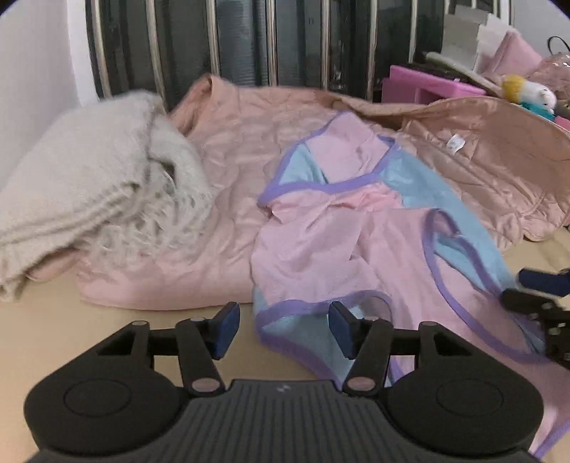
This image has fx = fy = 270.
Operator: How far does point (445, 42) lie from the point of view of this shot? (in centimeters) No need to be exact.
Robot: Its depth is about 49 cm.
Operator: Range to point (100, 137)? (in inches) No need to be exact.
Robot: About 9 in from the camera.
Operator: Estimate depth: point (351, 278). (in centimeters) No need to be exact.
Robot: Its depth is about 18 cm.
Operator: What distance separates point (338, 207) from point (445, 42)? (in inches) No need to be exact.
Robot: ~29 in
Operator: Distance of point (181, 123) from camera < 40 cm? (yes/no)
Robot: no
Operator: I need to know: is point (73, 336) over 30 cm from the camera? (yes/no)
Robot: no
